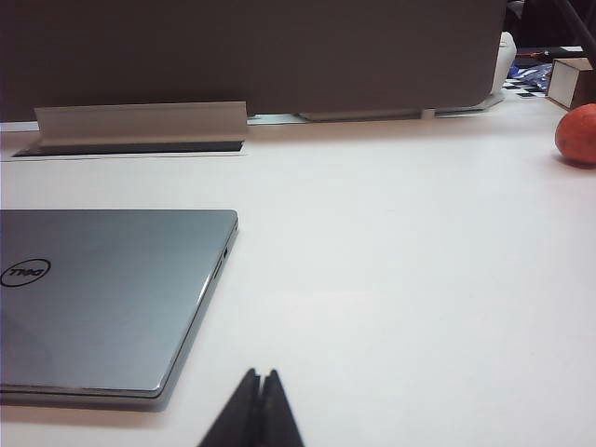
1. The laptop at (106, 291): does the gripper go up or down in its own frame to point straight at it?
Move down.
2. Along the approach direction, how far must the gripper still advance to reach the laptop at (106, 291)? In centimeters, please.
Approximately 19.6 cm.
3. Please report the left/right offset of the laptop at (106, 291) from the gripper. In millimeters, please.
Should be 152 mm to the left.
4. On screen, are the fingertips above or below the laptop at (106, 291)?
In the picture, the fingertips are below the laptop at (106, 291).
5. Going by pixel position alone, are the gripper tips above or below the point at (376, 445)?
The gripper tips appear above the point at (376, 445) in the photo.
